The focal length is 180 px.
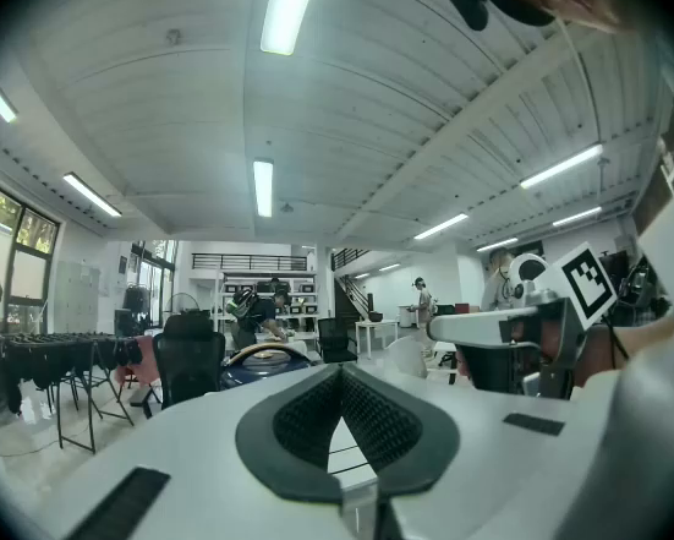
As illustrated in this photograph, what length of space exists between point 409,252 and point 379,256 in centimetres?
83.3

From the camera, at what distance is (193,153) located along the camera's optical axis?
157.7cm

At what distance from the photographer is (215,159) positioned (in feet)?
5.74

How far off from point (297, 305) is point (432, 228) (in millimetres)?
2936

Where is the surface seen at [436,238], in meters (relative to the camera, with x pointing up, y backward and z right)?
(0.872, -4.584, 2.661)

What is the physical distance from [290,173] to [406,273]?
4.37m

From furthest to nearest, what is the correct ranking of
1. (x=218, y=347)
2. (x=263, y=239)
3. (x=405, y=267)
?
(x=405, y=267), (x=263, y=239), (x=218, y=347)

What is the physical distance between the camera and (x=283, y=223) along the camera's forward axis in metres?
3.65

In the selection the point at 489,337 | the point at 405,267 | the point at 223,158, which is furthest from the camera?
the point at 405,267

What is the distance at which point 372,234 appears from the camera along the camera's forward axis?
440.7 centimetres

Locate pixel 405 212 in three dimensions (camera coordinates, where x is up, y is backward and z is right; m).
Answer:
(1.109, -3.336, 1.306)

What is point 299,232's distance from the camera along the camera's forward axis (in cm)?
410.4

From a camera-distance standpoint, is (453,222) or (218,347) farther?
(453,222)

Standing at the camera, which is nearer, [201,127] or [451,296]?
[201,127]

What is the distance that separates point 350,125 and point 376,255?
13.043 feet

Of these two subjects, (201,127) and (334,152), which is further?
(334,152)

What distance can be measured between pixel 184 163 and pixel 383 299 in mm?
5862

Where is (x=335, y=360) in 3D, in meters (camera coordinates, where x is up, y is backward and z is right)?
(-1.235, -2.350, -0.020)

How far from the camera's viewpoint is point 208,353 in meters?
1.11

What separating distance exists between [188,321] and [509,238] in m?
6.31

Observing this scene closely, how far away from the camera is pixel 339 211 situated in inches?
129.50

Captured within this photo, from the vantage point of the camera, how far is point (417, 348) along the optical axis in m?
1.42

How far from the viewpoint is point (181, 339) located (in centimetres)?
102.5
